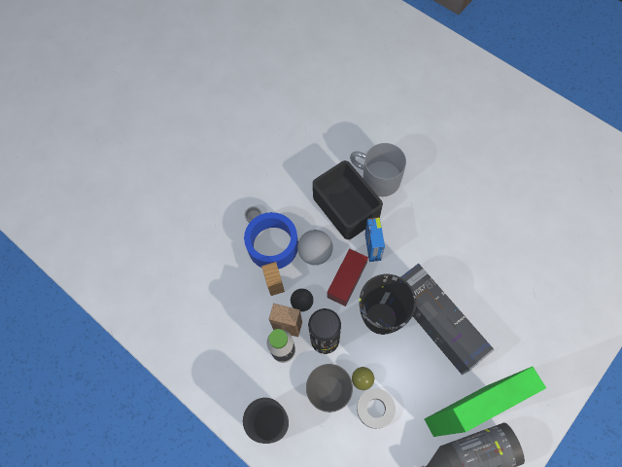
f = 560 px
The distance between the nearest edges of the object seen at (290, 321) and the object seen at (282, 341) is 0.8 centimeters.
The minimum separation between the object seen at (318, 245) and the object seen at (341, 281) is 2.6 centimeters.
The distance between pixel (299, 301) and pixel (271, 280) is 6.3 centimeters.
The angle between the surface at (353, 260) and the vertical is 90°.
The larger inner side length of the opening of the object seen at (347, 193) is 11.1 centimeters.
